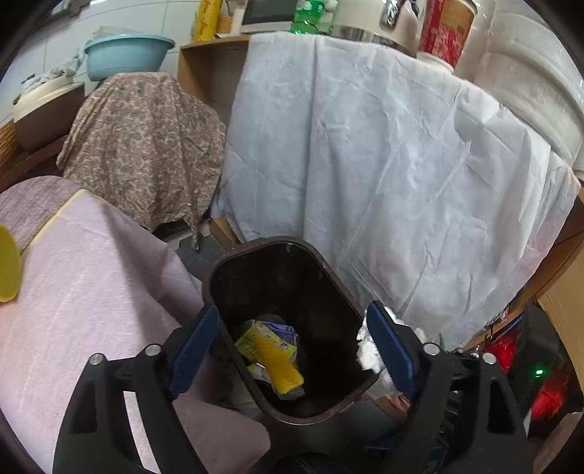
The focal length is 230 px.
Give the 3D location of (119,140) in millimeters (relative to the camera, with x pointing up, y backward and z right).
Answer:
(303, -449, -500)

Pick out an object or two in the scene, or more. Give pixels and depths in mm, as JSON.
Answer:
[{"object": "dark bin", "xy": [292, 255], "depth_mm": 423}]

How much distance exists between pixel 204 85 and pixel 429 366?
50.17 inches

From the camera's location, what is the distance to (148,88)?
41.7 cm

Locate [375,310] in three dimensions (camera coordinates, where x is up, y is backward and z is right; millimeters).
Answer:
(-32, -101, 40)

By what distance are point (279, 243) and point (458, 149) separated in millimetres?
332

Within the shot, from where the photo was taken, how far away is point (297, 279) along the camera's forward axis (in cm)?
45.8

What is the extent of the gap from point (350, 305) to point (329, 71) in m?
0.401

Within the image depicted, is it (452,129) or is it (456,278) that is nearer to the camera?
(452,129)

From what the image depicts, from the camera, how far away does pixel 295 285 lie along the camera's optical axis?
0.473 m

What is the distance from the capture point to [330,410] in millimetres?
226

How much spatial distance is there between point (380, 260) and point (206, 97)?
115.5 cm

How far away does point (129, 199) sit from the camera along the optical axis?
1.910 ft

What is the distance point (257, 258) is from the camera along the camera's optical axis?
406 mm

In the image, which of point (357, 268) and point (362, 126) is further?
point (357, 268)

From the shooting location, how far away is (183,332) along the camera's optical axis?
82 mm

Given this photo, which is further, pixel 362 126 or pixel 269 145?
pixel 269 145

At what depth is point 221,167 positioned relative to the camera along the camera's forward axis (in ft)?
2.602
